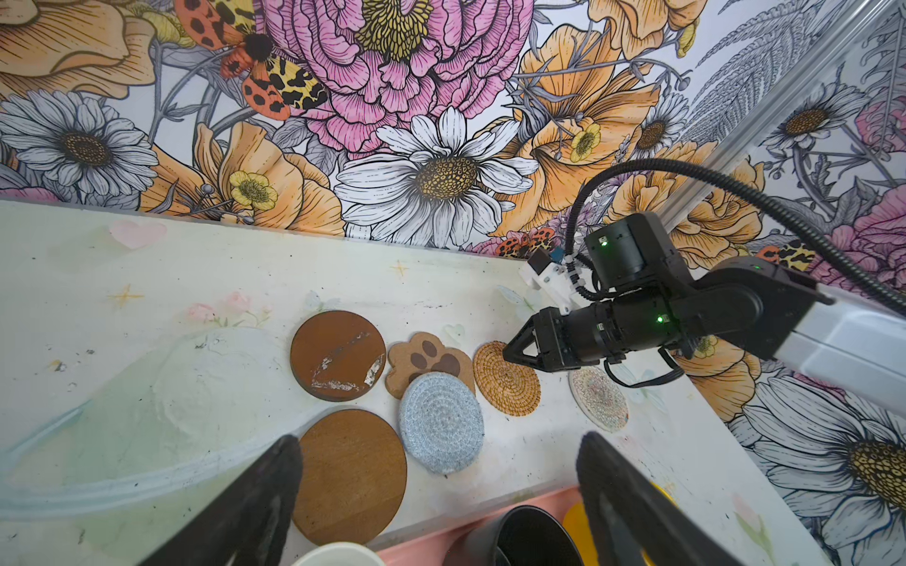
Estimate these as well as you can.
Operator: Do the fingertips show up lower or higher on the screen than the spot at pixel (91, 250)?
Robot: lower
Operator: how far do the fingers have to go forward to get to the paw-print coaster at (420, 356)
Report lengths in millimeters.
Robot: 270 millimeters
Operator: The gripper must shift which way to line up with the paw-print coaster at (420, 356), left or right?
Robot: left
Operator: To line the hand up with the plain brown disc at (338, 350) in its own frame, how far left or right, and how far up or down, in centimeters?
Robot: left: 12 centimeters, then down: 16 centimeters
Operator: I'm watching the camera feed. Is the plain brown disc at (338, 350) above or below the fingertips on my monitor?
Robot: above
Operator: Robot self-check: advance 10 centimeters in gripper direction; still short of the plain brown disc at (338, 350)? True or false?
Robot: true
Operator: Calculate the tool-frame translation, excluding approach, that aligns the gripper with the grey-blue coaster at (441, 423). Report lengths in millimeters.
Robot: right: 3 millimeters, then down: 221 millimeters
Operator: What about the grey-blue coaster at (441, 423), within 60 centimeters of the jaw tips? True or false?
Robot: true
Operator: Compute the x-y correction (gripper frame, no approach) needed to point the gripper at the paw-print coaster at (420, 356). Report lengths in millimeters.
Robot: left: 25 millimeters, then down: 194 millimeters
